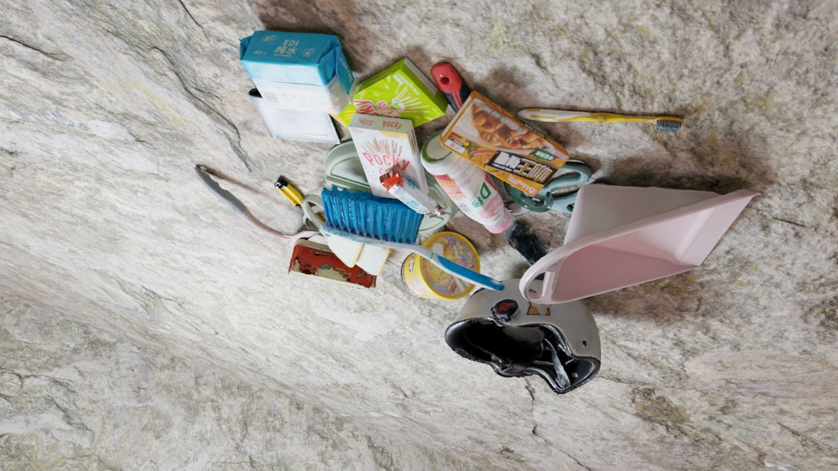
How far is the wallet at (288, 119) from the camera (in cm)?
88.3
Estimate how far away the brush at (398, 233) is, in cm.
94.5
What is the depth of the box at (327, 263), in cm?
117.3
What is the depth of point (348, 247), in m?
1.02
